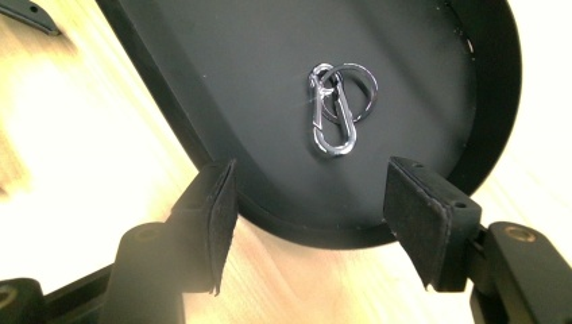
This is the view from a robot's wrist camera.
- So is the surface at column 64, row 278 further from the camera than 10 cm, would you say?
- yes
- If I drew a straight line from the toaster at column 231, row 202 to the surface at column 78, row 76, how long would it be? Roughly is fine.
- I don't see the toaster anywhere in the frame.
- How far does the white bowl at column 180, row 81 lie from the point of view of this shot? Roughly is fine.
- I can't find the white bowl in this picture.
